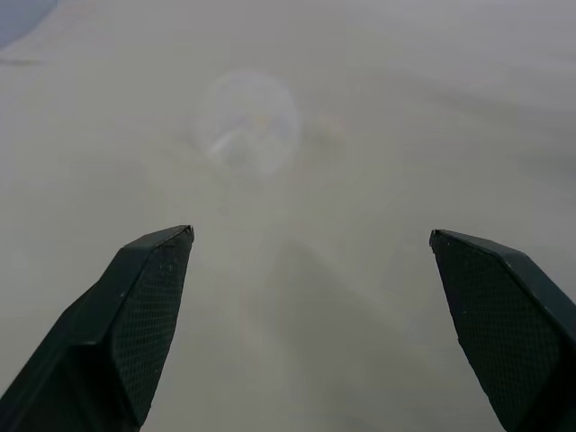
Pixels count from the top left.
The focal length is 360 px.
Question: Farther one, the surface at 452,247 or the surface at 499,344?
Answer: surface at 452,247

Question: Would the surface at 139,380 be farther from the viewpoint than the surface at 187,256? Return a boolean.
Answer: False

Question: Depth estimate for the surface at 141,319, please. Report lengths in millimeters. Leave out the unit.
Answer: 67

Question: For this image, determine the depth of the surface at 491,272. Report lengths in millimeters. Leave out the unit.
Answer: 73

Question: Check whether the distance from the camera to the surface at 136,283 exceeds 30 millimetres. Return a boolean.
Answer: True

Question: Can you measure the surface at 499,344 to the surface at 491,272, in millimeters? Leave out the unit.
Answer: 14

